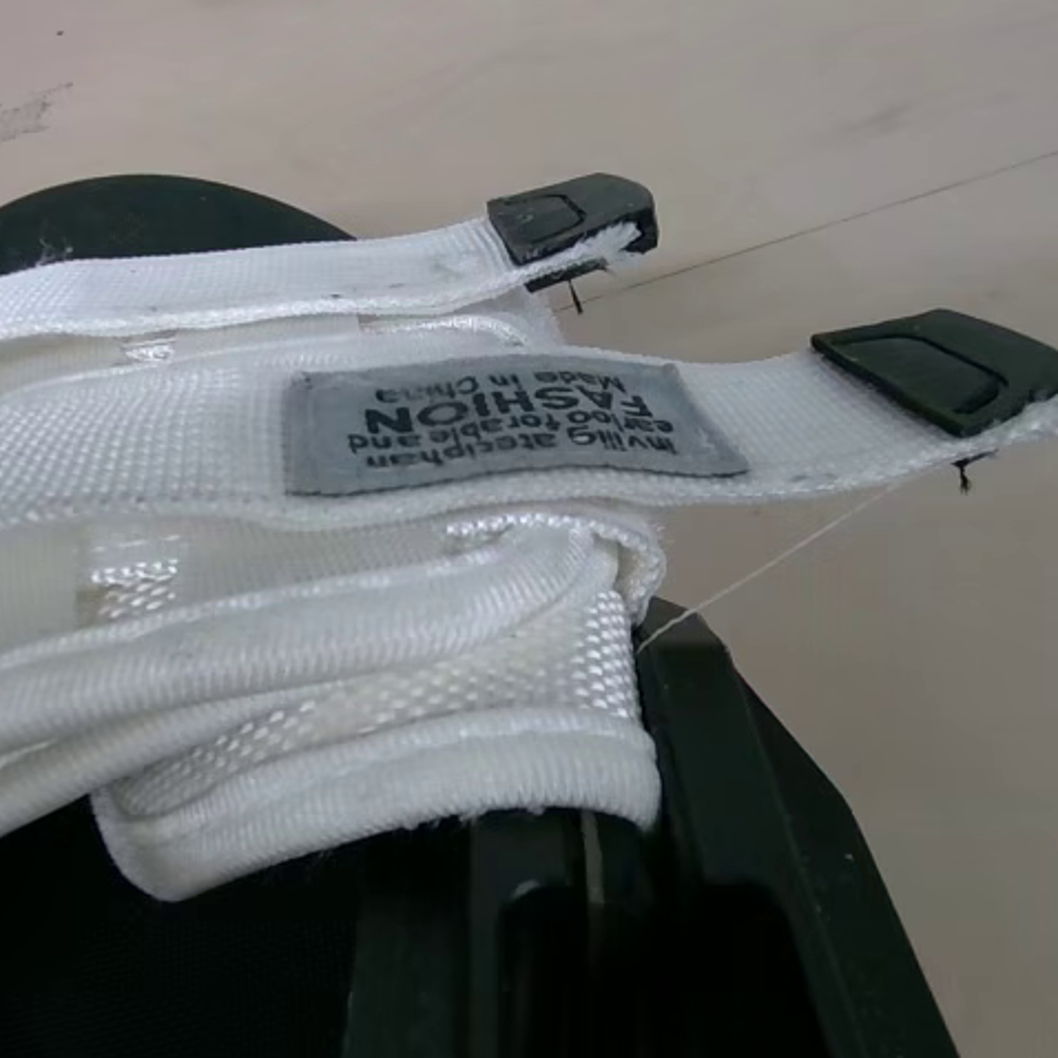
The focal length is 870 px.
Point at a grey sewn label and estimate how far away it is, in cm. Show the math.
Location: (397, 426)
Edge pixels: (287, 433), (698, 411)
Size in pixels = sqrt((698 - 287)^2 + (433 - 411)^2) = 412 px
Physical size ≈ 3.8 cm
Distance = focal length * physical size / size in pixels = 870 * 3.8 / 412 = 8.0 cm
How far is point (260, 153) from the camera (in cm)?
24.7
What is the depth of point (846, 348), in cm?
8.7
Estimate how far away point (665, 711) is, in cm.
6.4
